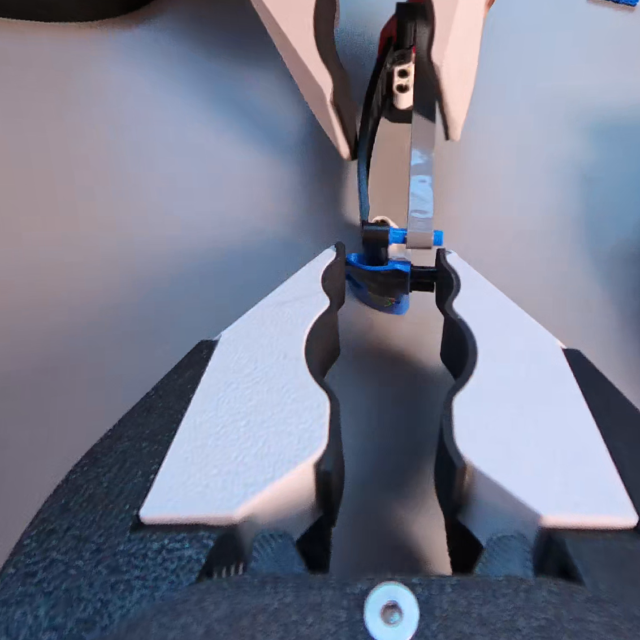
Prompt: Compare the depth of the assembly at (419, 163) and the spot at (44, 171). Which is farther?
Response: The spot at (44, 171).

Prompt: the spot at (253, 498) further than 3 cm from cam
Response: Yes.

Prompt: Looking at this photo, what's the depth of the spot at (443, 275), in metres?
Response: 0.119 m.

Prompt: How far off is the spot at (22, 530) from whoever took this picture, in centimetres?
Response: 16.1 cm.

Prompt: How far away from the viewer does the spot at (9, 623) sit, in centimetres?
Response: 6.1 cm.

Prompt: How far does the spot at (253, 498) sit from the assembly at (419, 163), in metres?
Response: 0.109 m.

